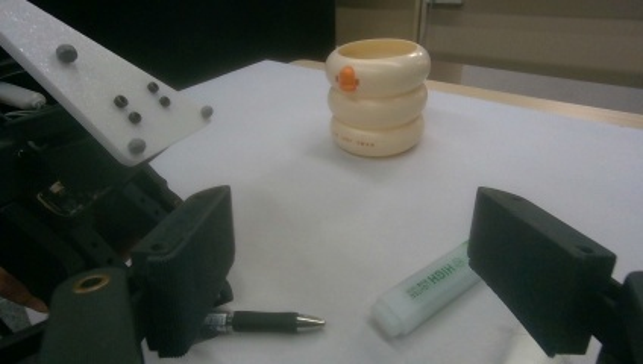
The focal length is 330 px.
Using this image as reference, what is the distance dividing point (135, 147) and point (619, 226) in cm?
31.1

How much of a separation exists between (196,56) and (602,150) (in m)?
1.015

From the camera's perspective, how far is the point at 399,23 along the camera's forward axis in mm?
1735

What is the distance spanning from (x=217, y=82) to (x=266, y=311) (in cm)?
49.1

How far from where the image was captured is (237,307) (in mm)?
210

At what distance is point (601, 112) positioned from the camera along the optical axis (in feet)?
1.422

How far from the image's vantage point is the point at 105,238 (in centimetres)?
17.2

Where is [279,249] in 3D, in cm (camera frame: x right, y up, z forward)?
(-3.1, -5.1, 24.8)

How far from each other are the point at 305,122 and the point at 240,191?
0.508 feet

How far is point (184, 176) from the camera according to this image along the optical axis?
1.125 ft

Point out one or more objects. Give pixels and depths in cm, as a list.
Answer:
- green cap [423,291]: 18.9 cm

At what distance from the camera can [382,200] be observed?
28.5 cm

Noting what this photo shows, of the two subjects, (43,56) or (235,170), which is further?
(235,170)

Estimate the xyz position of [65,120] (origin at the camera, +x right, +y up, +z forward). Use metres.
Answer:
(-0.099, 0.024, 0.126)

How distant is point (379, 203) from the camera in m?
0.282

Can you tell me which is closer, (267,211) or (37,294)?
(37,294)

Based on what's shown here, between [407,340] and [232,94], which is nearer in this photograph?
[407,340]

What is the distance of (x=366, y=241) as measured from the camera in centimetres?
24.8
